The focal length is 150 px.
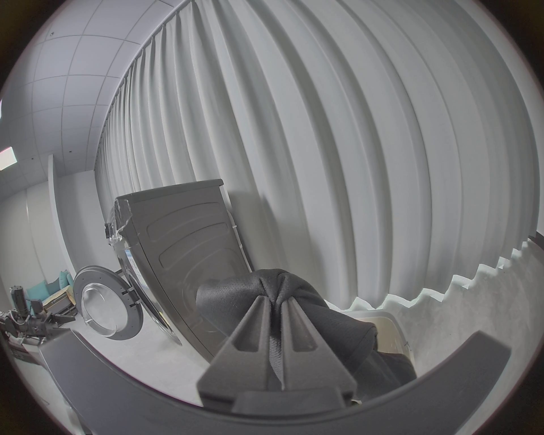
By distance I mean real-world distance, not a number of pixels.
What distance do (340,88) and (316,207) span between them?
49.1 cm

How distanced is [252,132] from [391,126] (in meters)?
0.560

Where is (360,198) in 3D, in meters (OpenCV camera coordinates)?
(0.358, -0.073, 0.537)

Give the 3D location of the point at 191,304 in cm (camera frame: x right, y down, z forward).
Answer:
(-24.1, 26.2, 36.9)

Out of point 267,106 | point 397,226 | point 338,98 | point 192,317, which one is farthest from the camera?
point 267,106

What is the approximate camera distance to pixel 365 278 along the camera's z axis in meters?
0.621

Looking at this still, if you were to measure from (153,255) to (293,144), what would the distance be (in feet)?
2.110

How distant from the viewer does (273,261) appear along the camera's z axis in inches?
32.21

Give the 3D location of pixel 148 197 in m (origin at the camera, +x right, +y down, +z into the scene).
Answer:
(-0.331, -0.052, 0.322)

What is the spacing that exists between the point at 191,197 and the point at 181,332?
1.381 ft

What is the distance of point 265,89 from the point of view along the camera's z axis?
55.3 centimetres

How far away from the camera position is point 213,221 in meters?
0.523

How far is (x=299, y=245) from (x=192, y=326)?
0.553 meters

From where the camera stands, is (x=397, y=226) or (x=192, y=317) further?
(x=397, y=226)

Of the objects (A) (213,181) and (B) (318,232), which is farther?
(B) (318,232)

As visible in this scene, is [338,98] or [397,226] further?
[397,226]

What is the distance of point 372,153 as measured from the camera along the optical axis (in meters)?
0.456

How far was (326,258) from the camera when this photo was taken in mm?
685

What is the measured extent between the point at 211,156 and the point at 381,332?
3.510 ft

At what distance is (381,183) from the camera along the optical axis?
1.577 ft

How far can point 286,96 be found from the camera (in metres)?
0.512

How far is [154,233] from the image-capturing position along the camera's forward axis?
323 millimetres

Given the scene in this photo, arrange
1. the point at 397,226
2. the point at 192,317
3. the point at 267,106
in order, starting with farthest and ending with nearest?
the point at 267,106 > the point at 397,226 > the point at 192,317
